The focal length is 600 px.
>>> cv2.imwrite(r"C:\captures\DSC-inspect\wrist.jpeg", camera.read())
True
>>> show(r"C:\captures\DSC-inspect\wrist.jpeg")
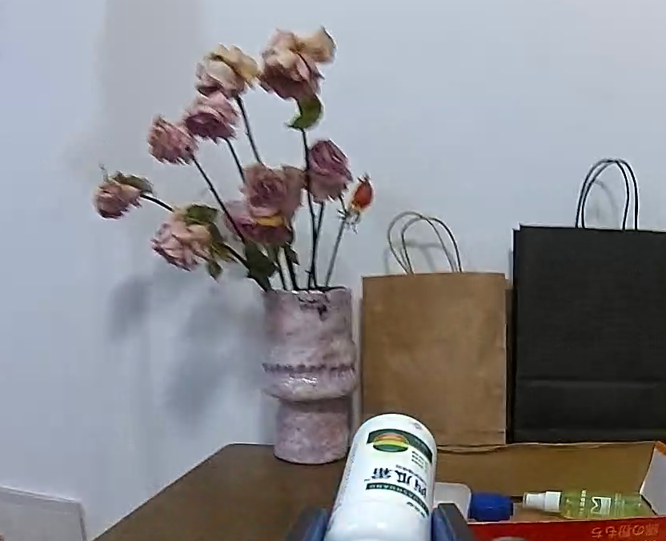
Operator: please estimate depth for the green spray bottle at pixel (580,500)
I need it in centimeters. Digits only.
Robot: 54.9
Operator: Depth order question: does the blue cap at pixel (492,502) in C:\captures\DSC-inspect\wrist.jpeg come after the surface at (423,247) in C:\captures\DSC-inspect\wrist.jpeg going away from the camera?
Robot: No
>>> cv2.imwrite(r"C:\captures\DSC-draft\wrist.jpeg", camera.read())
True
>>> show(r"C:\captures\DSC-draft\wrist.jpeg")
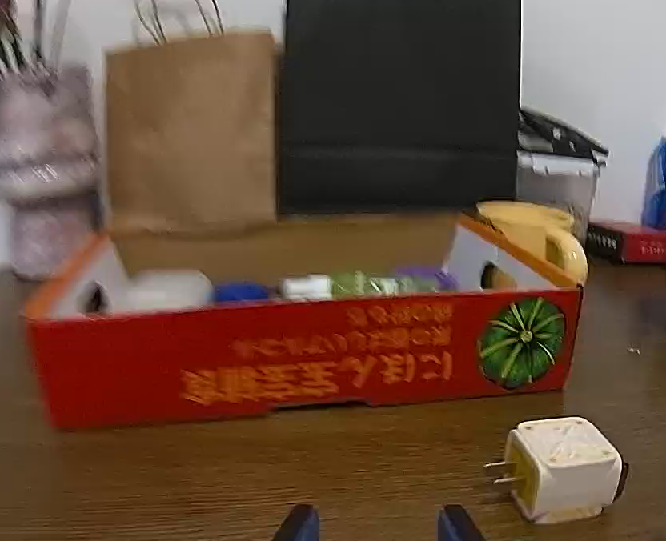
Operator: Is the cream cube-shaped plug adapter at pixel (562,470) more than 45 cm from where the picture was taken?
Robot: No
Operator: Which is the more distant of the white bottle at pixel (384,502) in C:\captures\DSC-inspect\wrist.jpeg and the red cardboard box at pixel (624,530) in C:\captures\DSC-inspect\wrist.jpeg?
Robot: red cardboard box
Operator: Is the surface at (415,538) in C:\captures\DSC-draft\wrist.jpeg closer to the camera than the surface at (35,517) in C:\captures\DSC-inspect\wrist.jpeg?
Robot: Yes
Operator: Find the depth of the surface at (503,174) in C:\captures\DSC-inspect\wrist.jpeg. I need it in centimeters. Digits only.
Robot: 84.8
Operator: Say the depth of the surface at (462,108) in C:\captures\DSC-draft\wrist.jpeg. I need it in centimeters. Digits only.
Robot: 61.6
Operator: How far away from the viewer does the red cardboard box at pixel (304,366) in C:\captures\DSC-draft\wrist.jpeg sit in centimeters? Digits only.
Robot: 32.9
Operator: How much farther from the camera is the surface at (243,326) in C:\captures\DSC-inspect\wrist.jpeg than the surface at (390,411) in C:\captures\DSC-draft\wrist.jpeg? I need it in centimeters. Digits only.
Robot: 60.1
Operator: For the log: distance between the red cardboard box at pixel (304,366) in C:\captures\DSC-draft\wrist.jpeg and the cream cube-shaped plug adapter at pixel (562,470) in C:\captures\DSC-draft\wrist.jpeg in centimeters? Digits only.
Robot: 15.3
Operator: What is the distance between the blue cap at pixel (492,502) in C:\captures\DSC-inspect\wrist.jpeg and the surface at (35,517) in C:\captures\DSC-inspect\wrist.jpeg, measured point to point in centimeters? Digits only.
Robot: 94.3
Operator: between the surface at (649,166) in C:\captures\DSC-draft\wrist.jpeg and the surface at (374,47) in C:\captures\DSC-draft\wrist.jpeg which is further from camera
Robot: surface at (649,166) in C:\captures\DSC-draft\wrist.jpeg
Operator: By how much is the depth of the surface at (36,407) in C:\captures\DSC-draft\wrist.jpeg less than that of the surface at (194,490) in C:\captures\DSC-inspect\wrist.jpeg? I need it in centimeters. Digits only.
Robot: 34.1
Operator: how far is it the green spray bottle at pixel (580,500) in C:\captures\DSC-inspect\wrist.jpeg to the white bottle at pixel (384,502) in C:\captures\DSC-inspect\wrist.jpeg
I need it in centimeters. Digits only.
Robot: 50.9
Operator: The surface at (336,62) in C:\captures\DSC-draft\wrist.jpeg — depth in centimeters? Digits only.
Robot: 60.4
